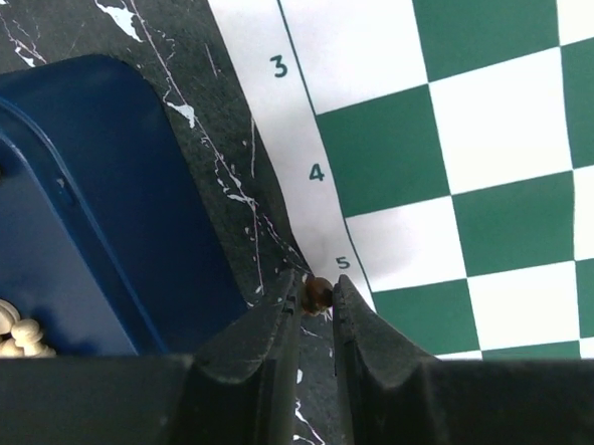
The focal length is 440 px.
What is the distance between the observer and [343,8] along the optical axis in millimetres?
126

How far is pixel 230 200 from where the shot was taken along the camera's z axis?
0.166m

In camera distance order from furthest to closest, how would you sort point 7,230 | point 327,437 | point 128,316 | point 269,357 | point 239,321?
1. point 327,437
2. point 7,230
3. point 128,316
4. point 239,321
5. point 269,357

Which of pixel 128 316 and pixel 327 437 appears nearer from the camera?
pixel 128 316

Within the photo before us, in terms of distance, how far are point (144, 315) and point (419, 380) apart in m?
0.110

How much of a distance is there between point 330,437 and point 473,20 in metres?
0.200

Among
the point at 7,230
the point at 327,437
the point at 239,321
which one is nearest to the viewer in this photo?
the point at 239,321

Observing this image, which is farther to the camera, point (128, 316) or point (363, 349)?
point (128, 316)

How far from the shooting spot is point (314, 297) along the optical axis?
0.142 m

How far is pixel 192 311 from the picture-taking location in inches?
6.05

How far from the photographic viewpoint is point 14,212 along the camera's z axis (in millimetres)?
191

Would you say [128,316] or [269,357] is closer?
[269,357]

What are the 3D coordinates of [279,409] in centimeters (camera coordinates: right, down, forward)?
(-0.3, 3.4, 8.0)

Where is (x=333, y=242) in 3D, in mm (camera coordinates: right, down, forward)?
(14, 8, 162)

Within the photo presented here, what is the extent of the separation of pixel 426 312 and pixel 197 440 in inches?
5.65

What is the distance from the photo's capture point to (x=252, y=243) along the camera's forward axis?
0.570 feet

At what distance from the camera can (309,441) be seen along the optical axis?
8.91 inches

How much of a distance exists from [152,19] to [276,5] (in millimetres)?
42

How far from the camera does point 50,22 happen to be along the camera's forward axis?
0.491ft

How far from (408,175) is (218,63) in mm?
72

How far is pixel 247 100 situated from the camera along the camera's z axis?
14.6cm

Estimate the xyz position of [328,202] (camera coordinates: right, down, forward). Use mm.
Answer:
(11, -7, 155)

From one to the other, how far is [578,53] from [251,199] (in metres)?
0.113
